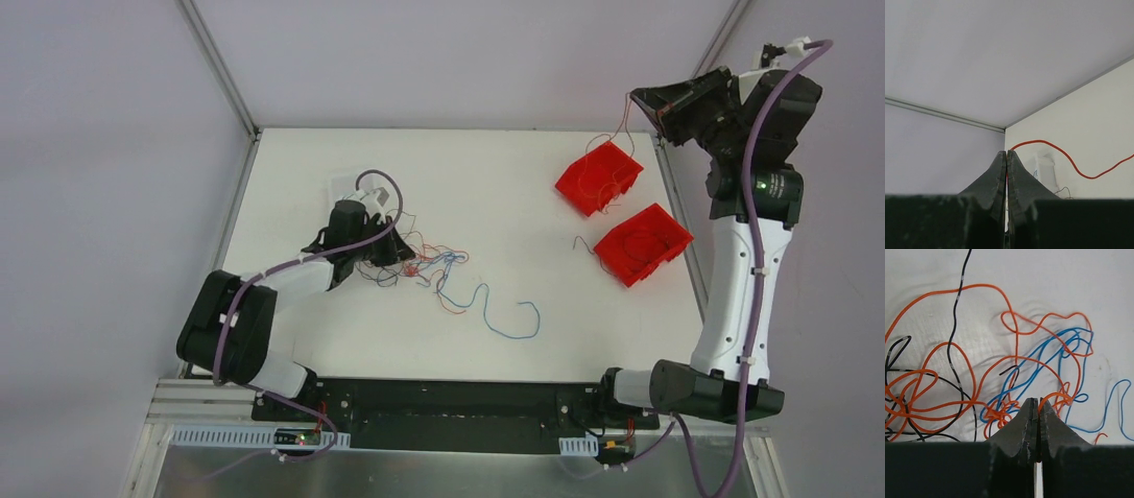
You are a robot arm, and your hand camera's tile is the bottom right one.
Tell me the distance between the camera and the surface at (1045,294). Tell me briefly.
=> Approximately 8.4 in.
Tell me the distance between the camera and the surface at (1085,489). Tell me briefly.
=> Approximately 1.1 in.
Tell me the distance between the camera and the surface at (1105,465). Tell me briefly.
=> Approximately 1.2 in.
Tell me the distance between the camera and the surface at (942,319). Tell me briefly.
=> Approximately 6.7 in.
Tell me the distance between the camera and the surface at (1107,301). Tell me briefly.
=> Approximately 10.2 in.
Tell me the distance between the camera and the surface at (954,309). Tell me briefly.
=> Approximately 6.9 in.
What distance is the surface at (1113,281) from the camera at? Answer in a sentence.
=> I'd say 10.3 in.
